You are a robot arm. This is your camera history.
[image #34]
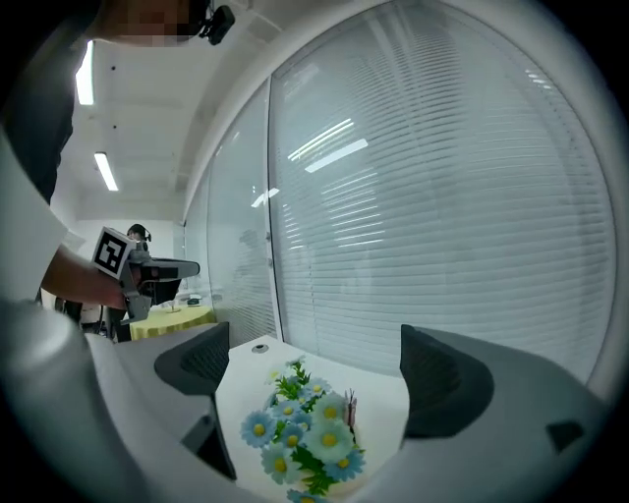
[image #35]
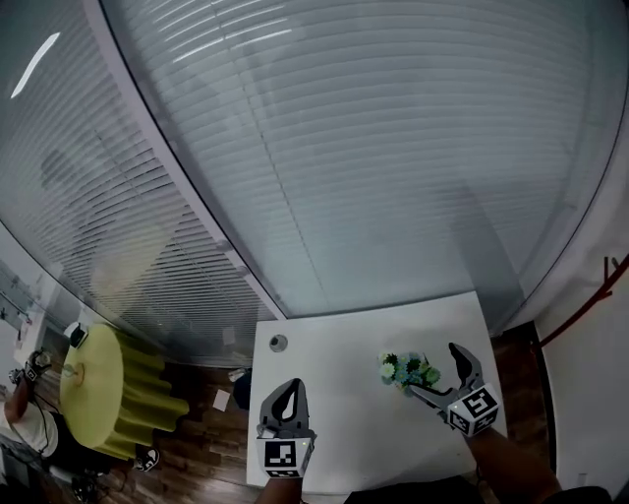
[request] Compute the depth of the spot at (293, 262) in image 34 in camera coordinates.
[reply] 19.4 in
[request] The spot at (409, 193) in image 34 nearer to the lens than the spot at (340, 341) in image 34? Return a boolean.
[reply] true
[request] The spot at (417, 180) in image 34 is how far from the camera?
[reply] 10.2 in
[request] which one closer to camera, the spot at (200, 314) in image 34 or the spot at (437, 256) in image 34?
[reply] the spot at (437, 256) in image 34
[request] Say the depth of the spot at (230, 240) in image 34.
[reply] 32.5 in
